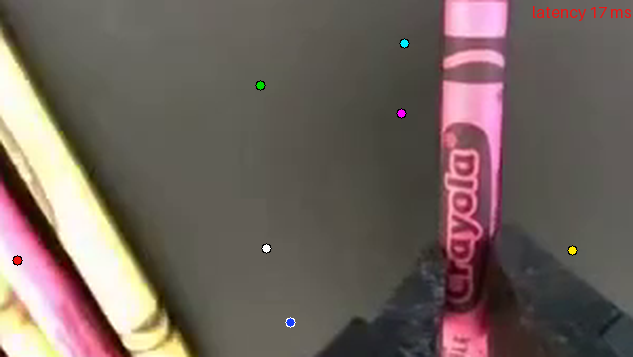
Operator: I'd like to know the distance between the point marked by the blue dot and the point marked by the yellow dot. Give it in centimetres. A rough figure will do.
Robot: Between the point marked by the blue dot and the point marked by the yellow dot, the distance is 5 centimetres.
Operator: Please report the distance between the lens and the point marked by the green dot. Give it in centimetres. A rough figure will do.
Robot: The z-distance from the camera to the point marked by the green dot is 12 centimetres.
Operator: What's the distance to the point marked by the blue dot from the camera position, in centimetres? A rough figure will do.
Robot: Along the camera's viewing axis, the point marked by the blue dot is 13 centimetres out.
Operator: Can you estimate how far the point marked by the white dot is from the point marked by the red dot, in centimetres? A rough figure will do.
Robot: The straight-line distance between the point marked by the red dot and the point marked by the white dot is 4 centimetres.
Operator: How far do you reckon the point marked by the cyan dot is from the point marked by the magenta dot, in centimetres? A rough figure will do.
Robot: Going straight from the point marked by the cyan dot to the point marked by the magenta dot covers 1 centimetre.
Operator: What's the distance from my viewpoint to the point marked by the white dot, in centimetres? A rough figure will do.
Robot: In camera coordinates, the point marked by the white dot has a depth of 12 centimetres.
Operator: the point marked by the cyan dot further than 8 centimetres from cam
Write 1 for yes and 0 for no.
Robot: 1
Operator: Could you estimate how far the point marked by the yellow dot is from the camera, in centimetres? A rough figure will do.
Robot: The distance between the lens and the point marked by the yellow dot is 12 centimetres.
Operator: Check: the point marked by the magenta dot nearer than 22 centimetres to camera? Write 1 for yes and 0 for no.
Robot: 1
